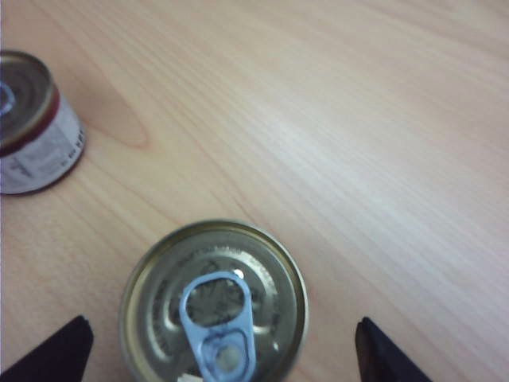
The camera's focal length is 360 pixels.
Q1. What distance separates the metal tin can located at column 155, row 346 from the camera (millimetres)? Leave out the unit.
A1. 107

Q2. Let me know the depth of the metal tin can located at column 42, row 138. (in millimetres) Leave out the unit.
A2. 150

